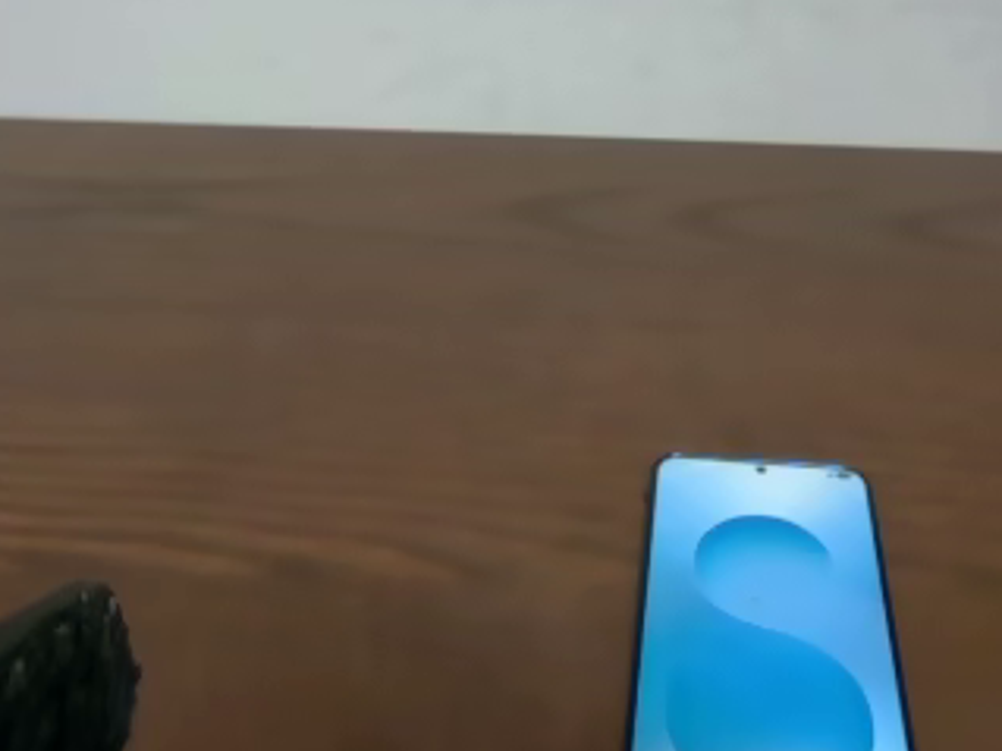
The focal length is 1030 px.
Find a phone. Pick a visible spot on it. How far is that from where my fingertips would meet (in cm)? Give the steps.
Where the fingertips would meet: at (610, 652), depth: about 9.5 cm
Phone: at (771, 733), depth: about 26.6 cm
Forward = object depth - fingertip depth = 26.6 - 9.5 = 17.1 cm
Right of the fingertips: about 4.0 cm
Down from the fingertips: about 8.2 cm
Distance = sqrt(forward^2 + right^2 + down^2) = sqrt(17.1^2 + 4.0^2 + 8.2^2) = 19.4 cm
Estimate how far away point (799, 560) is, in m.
0.32
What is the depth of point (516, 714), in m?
0.28
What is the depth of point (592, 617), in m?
0.31
